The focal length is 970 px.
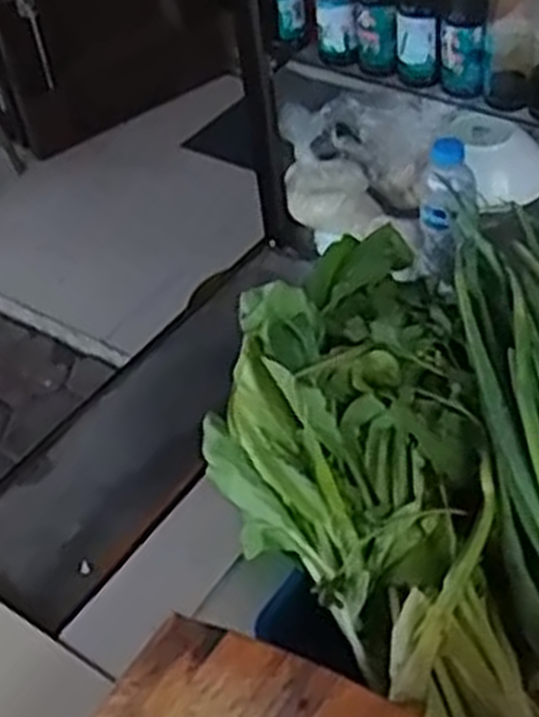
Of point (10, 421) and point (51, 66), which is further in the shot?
point (51, 66)

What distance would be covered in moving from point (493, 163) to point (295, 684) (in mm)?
699

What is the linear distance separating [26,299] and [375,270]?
5.722 feet

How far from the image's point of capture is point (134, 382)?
948mm

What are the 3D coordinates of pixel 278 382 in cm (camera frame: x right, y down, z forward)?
(0.7, 1.6, 70.4)

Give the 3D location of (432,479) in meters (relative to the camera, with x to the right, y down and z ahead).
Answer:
(0.117, 0.085, 0.700)

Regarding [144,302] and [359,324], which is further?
[144,302]

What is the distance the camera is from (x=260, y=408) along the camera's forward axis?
0.721 metres

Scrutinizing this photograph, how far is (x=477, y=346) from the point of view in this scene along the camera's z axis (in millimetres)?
732

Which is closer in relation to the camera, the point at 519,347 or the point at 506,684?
the point at 506,684

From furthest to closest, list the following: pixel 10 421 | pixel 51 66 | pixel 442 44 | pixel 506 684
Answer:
1. pixel 51 66
2. pixel 10 421
3. pixel 442 44
4. pixel 506 684

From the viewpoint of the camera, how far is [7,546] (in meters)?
0.836

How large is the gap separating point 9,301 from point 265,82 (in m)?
1.624

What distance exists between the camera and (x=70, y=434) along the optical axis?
0.924m

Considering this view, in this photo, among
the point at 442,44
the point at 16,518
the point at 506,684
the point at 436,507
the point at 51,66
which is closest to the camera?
the point at 506,684

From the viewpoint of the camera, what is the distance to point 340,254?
831mm

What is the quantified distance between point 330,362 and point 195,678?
0.814ft

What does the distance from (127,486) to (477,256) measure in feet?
1.202

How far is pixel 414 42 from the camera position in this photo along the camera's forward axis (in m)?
0.793

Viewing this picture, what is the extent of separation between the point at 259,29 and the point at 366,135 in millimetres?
218

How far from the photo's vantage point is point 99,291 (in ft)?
7.722

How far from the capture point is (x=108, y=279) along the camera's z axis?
7.752 feet

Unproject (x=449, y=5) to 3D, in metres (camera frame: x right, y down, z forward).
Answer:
(0.146, -0.288, 0.758)
